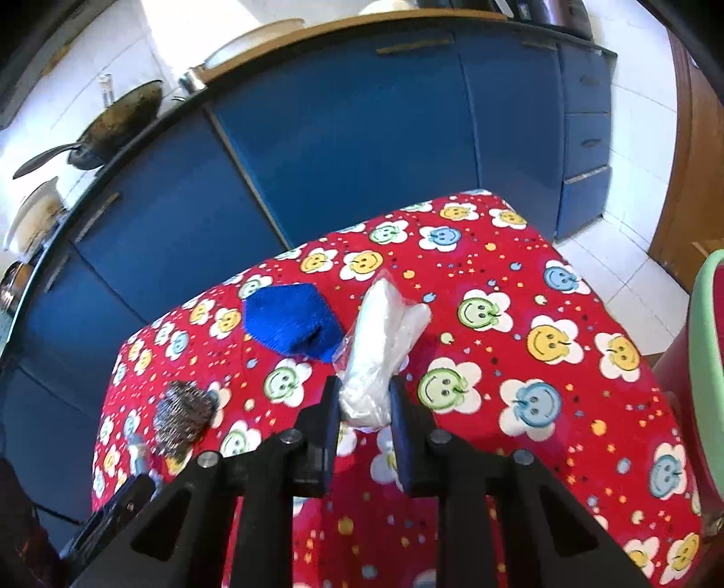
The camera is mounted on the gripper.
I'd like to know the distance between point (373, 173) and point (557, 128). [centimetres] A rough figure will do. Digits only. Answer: 59
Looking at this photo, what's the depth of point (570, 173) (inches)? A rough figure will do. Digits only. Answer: 25
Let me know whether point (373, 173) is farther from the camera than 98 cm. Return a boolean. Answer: False
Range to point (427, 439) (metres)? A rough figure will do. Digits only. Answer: 0.08
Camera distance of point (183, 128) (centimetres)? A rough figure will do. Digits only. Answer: 30
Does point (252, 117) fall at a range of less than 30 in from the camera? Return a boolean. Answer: True
